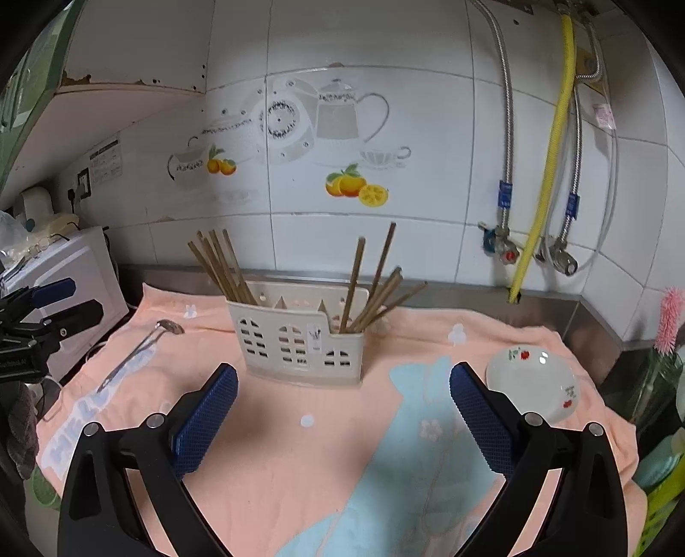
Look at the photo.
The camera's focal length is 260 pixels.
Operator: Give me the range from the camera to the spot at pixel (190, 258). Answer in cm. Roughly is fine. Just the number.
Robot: 51
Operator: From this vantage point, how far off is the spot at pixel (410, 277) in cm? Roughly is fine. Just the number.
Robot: 46
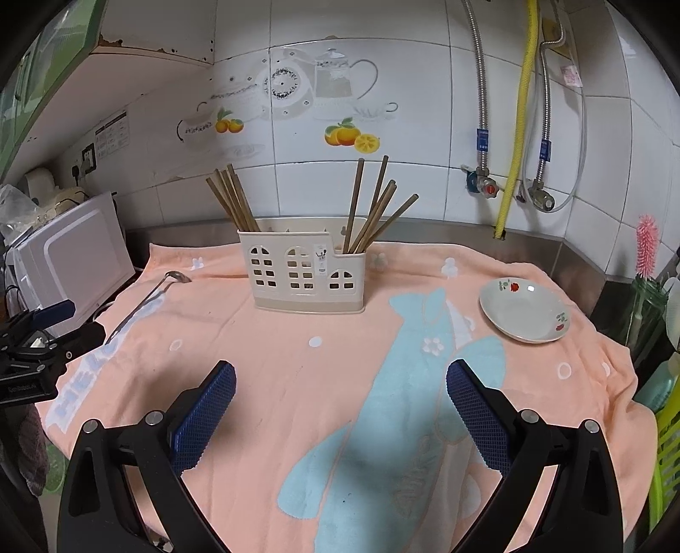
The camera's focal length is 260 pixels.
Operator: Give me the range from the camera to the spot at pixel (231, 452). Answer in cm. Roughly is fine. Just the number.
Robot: 23
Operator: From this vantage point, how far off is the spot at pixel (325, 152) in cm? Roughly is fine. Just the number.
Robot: 44
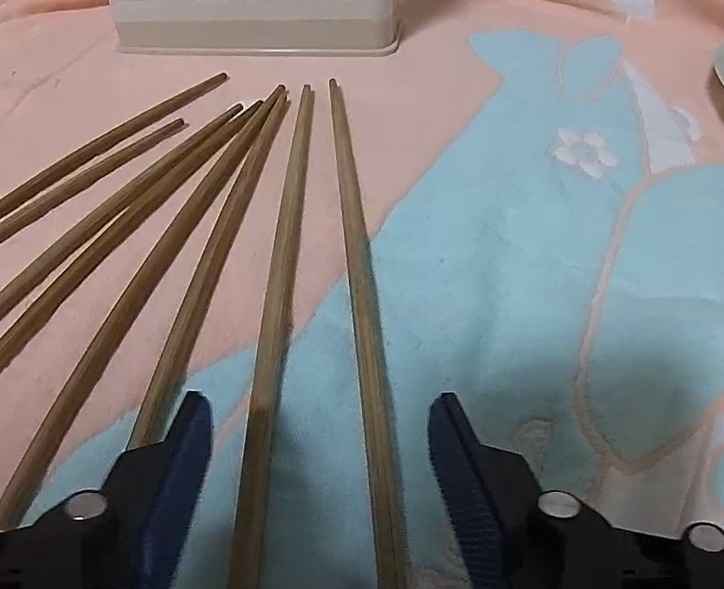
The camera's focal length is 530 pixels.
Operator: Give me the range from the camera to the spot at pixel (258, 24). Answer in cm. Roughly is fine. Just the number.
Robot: 28
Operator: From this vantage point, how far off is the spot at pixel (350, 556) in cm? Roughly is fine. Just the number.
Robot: 13
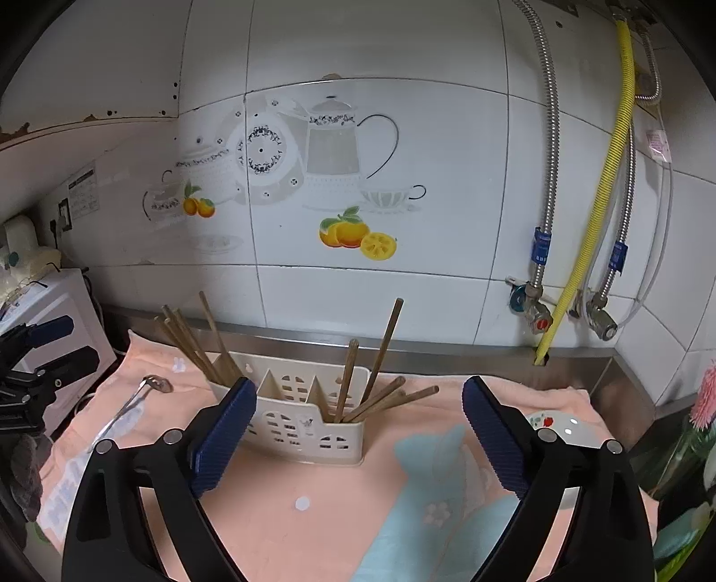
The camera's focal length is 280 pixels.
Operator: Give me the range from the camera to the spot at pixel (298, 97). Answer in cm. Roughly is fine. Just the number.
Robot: 26
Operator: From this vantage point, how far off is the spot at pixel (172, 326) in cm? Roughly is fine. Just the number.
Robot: 25
